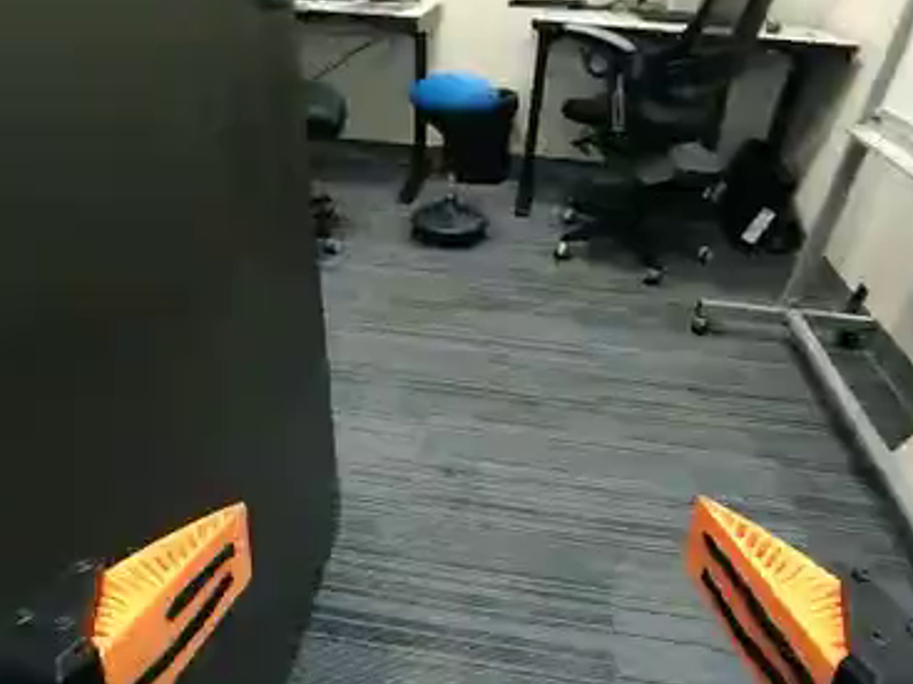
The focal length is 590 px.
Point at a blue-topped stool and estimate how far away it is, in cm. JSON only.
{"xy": [463, 108], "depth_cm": 210.5}
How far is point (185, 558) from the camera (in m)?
0.15
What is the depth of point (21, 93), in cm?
30.9
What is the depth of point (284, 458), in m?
0.87
